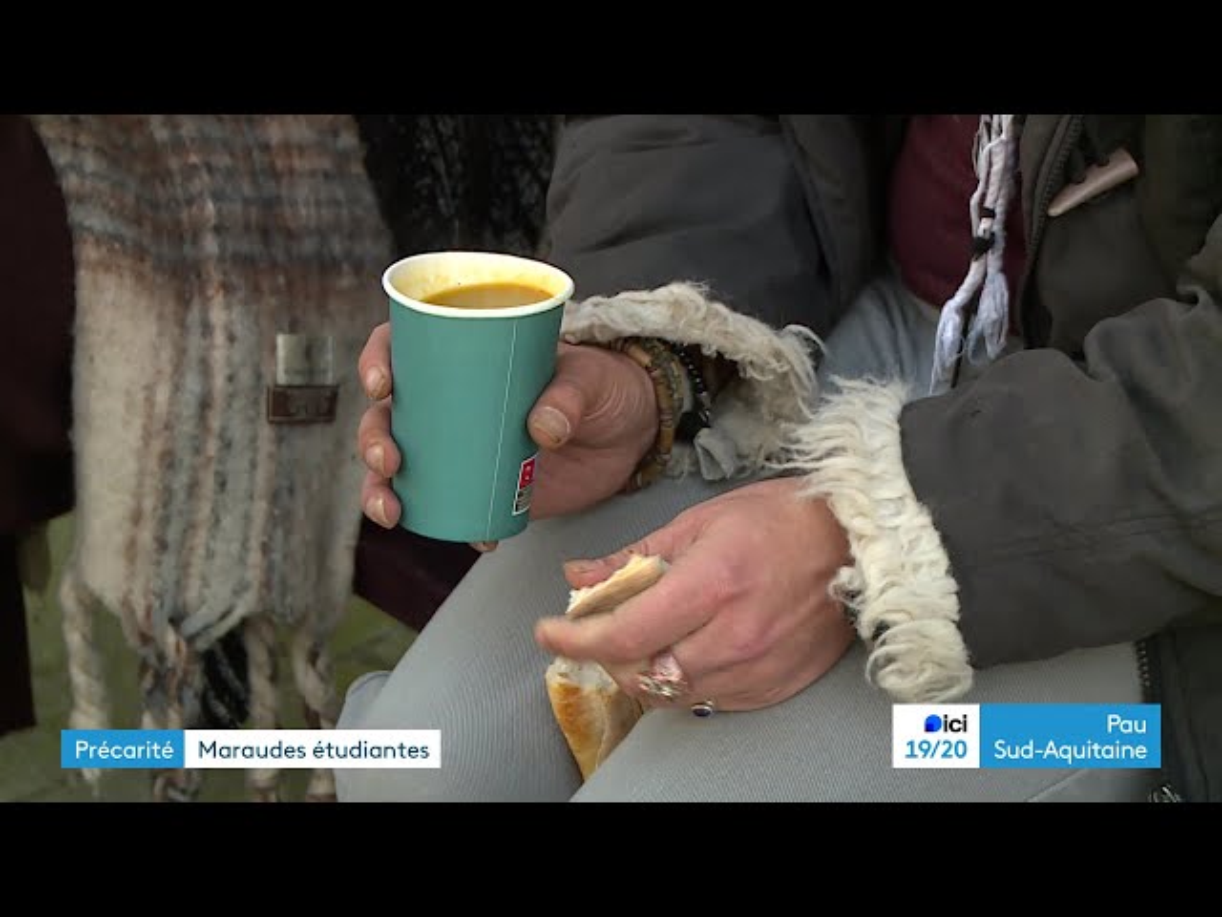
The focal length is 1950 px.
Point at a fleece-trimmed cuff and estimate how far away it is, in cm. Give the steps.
Location: (886, 545)
Opposite edges: (837, 381), (932, 698)
Size in the image = √((932 - 837)² + (698 - 381)²) = 331 px
True size ≈ 10.3 cm
Depth = focal length × true size / size in the image = 1950 × 10.3 / 331 = 60.7 cm
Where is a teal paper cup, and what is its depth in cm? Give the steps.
Location: (470, 390)
Opposite edges: (459, 539), (478, 253)
Size in the image = √((478 - 459)² + (539 - 253)²) = 287 px
True size ≈ 9.1 cm
Depth = focal length × true size / size in the image = 1950 × 9.1 / 287 = 61.8 cm
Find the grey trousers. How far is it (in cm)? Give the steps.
Location: (680, 746)
Opposite edges: (348, 700), (1127, 648)
Size in the image = √((1127 - 348)² + (700 - 648)²) = 781 px
True size ≈ 28.2 cm
Depth = focal length × true size / size in the image = 1950 × 28.2 / 781 = 70.4 cm
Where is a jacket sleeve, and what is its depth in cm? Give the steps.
Location: (697, 260)
Opposite edges: (617, 115), (778, 447)
Size in the image = √((778 - 617)² + (447 - 115)²) = 369 px
True size ≈ 13.7 cm
Depth = focal length × true size / size in the image = 1950 × 13.7 / 369 = 72.4 cm
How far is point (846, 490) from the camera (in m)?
0.61
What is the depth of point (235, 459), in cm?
80.1
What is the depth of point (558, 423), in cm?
62.2
